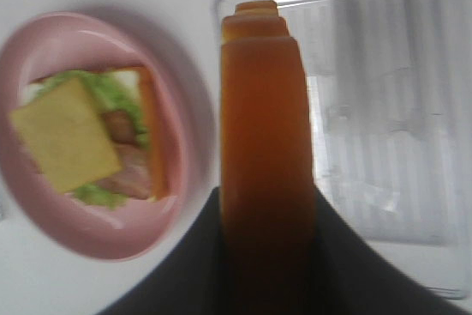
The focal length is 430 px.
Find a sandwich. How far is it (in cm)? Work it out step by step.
Position in the image: (89, 130)
Edge pixels: (75, 70), (102, 205)
Size in pixels = √((102 - 75)² + (205 - 70)²) = 138 px
Actual size ≈ 11.3 cm
Distance = focal length · actual size / size in pixels = 430 · 11.3 / 138 = 35.2 cm
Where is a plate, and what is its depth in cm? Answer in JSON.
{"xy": [55, 42], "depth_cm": 36.9}
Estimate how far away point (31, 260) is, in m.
0.443
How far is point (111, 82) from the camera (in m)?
0.335
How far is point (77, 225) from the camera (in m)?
0.393
